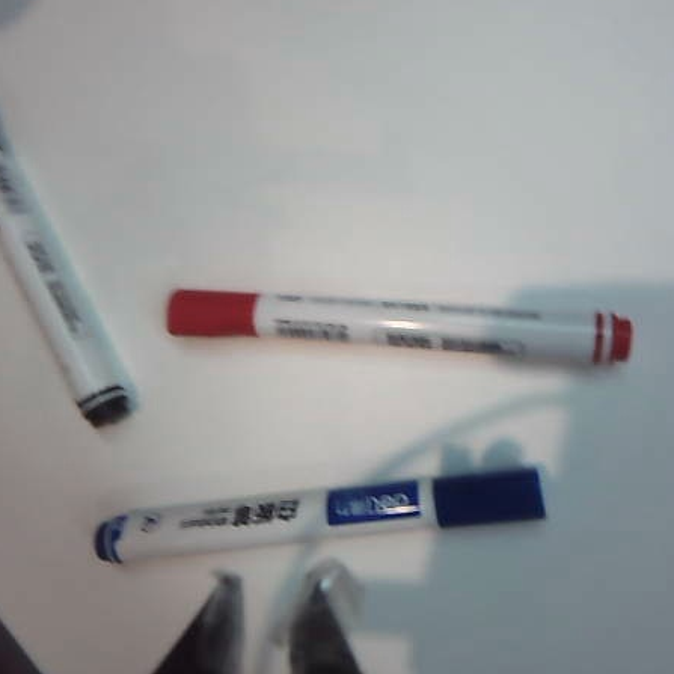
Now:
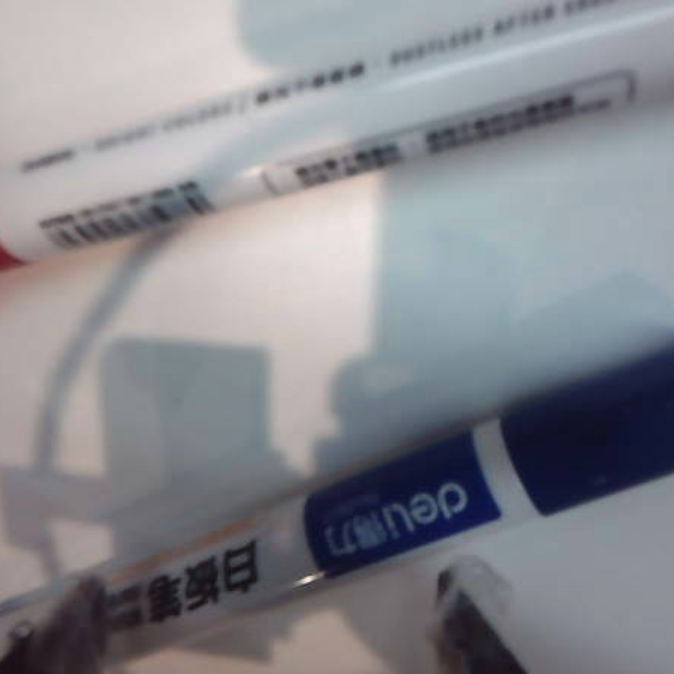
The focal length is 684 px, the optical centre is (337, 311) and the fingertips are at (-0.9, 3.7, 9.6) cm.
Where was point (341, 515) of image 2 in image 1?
[345, 496]
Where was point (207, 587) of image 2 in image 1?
[267, 514]
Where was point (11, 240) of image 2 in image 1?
[258, 324]
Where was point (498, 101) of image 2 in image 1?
[472, 337]
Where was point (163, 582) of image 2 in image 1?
[243, 507]
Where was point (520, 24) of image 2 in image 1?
[488, 313]
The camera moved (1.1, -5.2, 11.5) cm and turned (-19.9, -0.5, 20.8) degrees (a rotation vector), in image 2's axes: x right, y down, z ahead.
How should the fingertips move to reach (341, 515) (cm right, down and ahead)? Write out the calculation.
Match in image 1: (345, 496)
Lens distortion: small
Corrected for the turn = (345, 496) rotated by (19.9, 0.5, -20.8) degrees = (372, 244)
Shift in y = 244 - 515 = -271 px
Pixels from centre = 244 - 311 = -67 px
Depth = (focal length * move down - pixels from centre * move ahead) / shift = (684 * (-5.2) - (-67) * 11.5) / (-271) = (-3556.8 - (-770.5)) / (-271) = -2786.3 / (-271) = 10.3 cm
Right of the camera = (x - centre x) * depth / focal length = (341 - 337) * 10.3 / 684 = 0.1 cm
Down from the camera = (y - centre y) * depth / focal length = (515 - 311) * 10.3 / 684 = 3.1 cm
Offset = (right, down, depth) - fingertips = (0.1, 3.1, 10.3) - (-0.9, 3.7, 9.6) = (1.0, -0.6, 0.7) cm
Would the fingertips close on that exact spot? maybe
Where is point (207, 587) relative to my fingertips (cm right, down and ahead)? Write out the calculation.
Match in image 1: (267, 514)
Lens distortion: small
Corrected for the turn = (267, 514) rotated by (19.9, 0.5, -20.8) degrees = (307, 286)
Shift in y = 286 - 587 = -301 px
Pixels from centre = 286 - 311 = -25 px
Depth = (focal length * move down - pixels from centre * move ahead) / shift = (684 * (-5.2) - (-25) * 11.5) / (-301) = (-3556.8 - (-287.5)) / (-301) = -3269.3 / (-301) = 10.9 cm
Right of the camera = (x - centre x) * depth / focal length = (207 - 337) * 10.9 / 684 = -2.1 cm
Down from the camera = (y - centre y) * depth / focal length = (587 - 311) * 10.9 / 684 = 4.4 cm
Offset = (right, down, depth) - fingertips = (-2.1, 4.4, 10.9) - (-0.9, 3.7, 9.6) = (-1.2, 0.7, 1.3) cm
Would the fingertips close on that exact spot? maybe
